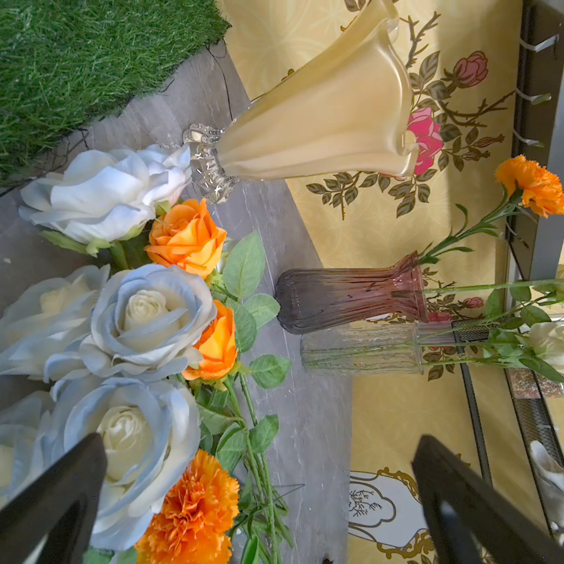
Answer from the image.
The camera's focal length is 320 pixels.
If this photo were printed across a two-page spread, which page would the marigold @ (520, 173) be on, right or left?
Right.
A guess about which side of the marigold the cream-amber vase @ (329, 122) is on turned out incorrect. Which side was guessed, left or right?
Right.
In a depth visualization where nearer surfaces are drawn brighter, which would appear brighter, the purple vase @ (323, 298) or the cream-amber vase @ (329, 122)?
The cream-amber vase.
